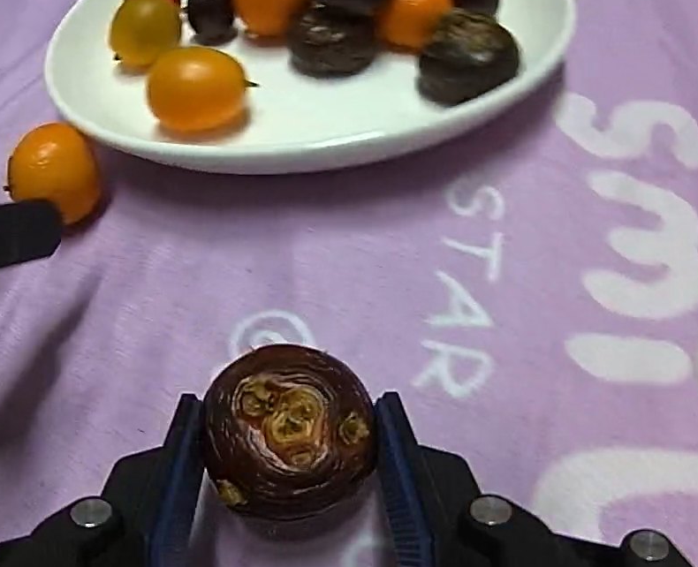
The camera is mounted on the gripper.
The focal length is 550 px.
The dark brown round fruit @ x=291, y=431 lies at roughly 107 mm from the camera.
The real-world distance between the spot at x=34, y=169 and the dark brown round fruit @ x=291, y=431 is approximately 139 mm.
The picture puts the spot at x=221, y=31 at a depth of 243 mm.
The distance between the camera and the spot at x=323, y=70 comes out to 221 mm.
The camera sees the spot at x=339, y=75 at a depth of 226 mm.
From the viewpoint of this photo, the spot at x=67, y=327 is 169 mm away.
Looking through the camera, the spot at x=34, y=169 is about 169 mm away.
